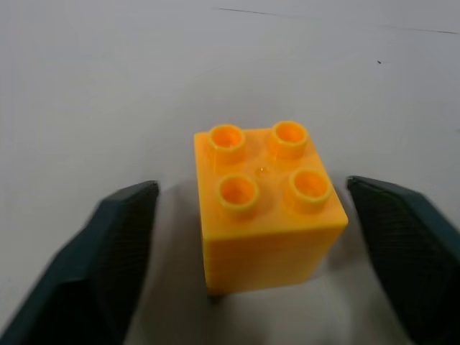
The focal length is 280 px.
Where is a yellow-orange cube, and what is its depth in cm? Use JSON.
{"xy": [267, 208], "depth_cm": 7.1}
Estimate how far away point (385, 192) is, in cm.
7.8
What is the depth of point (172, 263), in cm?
9.1
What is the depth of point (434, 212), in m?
0.066
